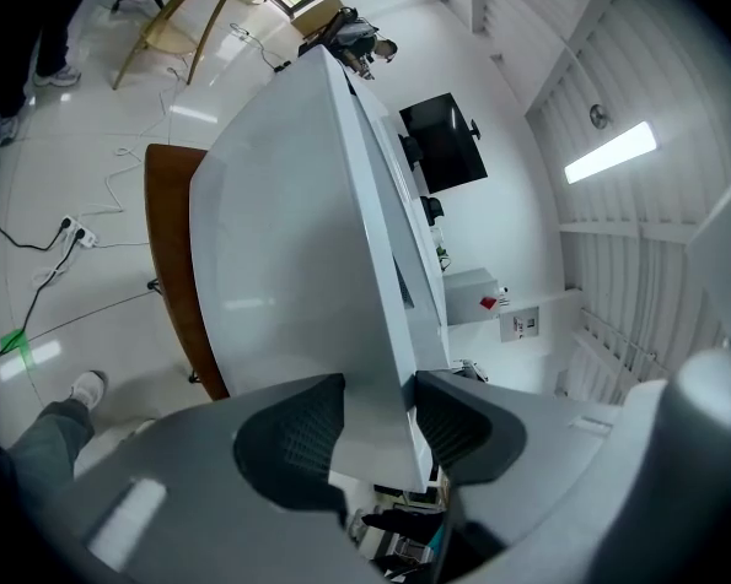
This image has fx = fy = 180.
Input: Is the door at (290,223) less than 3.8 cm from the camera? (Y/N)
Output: N
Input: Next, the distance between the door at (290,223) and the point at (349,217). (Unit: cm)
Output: 3.0 cm
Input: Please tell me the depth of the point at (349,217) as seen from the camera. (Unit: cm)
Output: 7.6 cm
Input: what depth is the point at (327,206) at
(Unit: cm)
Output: 7.8 cm
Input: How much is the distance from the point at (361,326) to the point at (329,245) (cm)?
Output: 3.9 cm
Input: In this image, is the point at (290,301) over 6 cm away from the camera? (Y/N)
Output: Y
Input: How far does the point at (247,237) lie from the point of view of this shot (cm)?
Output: 9.3 cm
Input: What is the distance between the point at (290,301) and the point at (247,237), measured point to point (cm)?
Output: 4.5 cm
